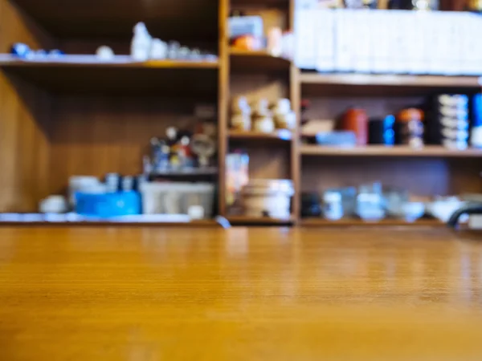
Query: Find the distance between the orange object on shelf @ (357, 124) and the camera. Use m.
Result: 1.96 meters from the camera.
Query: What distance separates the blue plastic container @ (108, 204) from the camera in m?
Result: Depth: 1.72 meters.
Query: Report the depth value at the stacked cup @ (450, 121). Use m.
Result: Looks like 1.93 meters.
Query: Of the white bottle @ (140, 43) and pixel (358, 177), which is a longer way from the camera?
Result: Probably pixel (358, 177).
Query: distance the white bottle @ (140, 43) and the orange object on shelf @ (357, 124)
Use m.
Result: That's roughly 0.93 meters.
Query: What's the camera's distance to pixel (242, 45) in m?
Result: It's roughly 1.82 meters from the lens.
